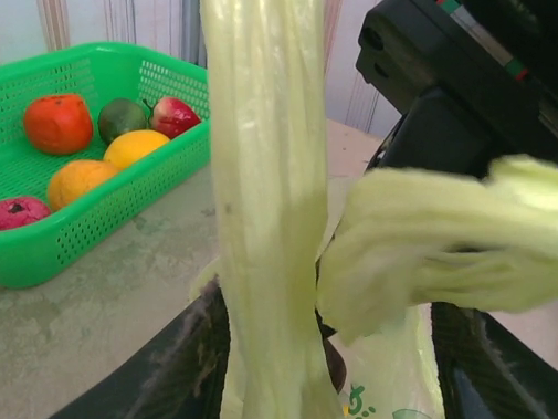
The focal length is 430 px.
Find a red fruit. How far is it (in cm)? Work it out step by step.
Position in the image: (172, 117)
Edge pixels: (151, 121), (192, 111)
Span in the image = sqrt((192 - 151)^2 + (121 - 111)^2) = 42 px
Real span: about 5.7 cm
Depth = focal length * real span / span in the image = 430 * 5.7 / 42 = 58.4 cm
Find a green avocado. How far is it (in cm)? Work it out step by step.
Position in the image: (123, 115)
Edge pixels: (99, 127), (144, 108)
Span in the image = sqrt((144 - 99)^2 + (127 - 108)^2) = 49 px
Real span: about 6.0 cm
Depth = focal length * real span / span in the image = 430 * 6.0 / 49 = 52.7 cm
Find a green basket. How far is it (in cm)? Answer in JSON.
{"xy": [20, 258], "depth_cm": 34.0}
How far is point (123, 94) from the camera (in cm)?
64.8
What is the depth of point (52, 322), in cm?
36.4
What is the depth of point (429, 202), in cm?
7.4
